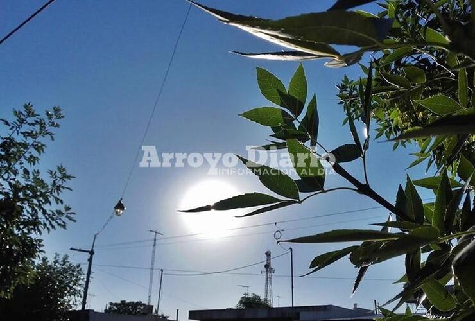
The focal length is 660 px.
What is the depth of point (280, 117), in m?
0.65
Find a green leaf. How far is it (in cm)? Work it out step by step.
Position in the image: (346, 237)
Opposite edges: (282, 241), (398, 234)
Size in pixels = √((398 − 282)² + (241 − 234)²) = 116 px
True size ≈ 8.6 cm
Distance from the camera = focal length × true size / size in pixels = 660 × 8.6 / 116 = 48.9 cm
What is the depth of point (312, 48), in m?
0.46
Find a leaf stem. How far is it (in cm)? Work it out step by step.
Position in the image: (369, 192)
Opposite edges: (333, 165), (406, 219)
Size in pixels = √((406 − 333)² + (219 − 165)²) = 91 px
True size ≈ 8.3 cm
Distance from the camera = focal length × true size / size in pixels = 660 × 8.3 / 91 = 60.2 cm
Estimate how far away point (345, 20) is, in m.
0.44
